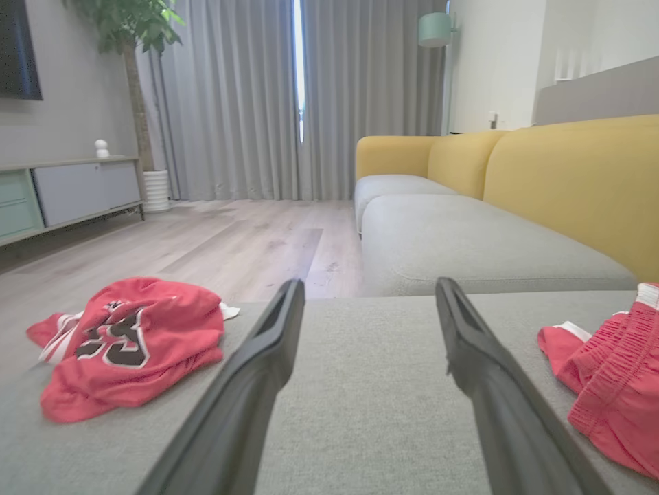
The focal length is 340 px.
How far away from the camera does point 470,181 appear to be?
1.748 metres

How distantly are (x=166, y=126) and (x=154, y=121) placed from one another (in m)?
0.115

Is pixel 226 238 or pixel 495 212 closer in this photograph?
pixel 495 212

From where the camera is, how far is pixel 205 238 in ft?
7.469

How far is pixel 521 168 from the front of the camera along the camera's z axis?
124.8 centimetres

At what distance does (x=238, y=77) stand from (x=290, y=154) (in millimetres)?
893

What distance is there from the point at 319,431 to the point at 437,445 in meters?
0.086

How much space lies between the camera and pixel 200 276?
163.7cm

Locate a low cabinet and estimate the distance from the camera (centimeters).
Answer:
(11, 199), 176.2 centimeters

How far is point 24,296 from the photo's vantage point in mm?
1462

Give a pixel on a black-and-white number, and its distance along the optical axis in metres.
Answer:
(128,341), 0.312 metres

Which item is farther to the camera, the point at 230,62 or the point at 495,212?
the point at 230,62

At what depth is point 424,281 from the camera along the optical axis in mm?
643

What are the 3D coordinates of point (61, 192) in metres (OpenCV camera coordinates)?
(-1.515, -0.308, 2.040)

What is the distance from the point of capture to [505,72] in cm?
201.7

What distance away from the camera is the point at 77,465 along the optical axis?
0.235 meters

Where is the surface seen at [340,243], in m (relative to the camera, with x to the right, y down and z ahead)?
(0.071, -0.023, 2.120)

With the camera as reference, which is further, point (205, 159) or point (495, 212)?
point (205, 159)

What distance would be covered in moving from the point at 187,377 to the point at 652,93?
4.901 feet
